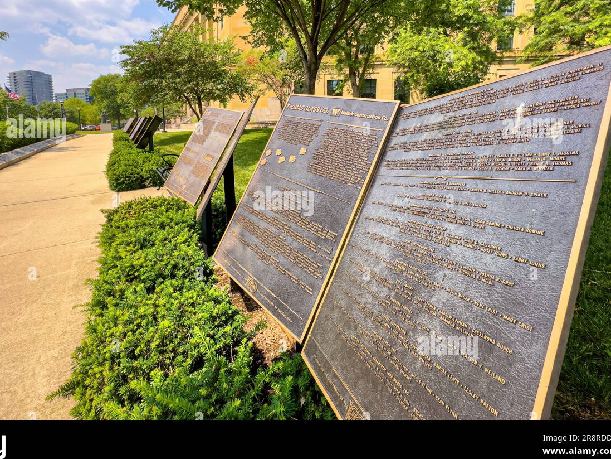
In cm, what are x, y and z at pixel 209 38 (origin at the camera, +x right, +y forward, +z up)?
(-701, 2454, 1389)

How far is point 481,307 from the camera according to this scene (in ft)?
4.87

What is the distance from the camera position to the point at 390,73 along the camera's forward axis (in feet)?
123

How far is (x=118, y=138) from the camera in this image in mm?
18146

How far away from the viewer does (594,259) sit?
425 centimetres

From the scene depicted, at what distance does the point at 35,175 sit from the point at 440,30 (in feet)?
61.7

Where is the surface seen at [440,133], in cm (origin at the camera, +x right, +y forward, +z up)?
(83, 218, 59)

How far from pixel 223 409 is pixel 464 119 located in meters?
2.08

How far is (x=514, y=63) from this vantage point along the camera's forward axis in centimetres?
3648

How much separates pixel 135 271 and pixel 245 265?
1.25 meters

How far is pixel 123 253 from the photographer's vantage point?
3771 millimetres

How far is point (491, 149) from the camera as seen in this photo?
1.80m

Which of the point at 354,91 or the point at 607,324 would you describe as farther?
the point at 354,91

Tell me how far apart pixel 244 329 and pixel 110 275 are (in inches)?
57.3

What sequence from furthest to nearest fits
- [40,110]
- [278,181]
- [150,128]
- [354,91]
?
1. [40,110]
2. [354,91]
3. [150,128]
4. [278,181]

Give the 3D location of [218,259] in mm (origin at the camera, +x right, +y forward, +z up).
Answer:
(-901, 3467, -308)

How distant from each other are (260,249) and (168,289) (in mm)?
912

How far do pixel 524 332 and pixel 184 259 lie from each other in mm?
3179

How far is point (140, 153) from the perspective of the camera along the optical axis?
11046mm

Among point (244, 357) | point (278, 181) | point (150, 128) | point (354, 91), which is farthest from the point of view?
point (354, 91)

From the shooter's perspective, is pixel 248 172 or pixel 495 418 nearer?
pixel 495 418

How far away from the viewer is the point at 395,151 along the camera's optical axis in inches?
97.2

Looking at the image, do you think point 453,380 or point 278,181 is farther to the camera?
point 278,181
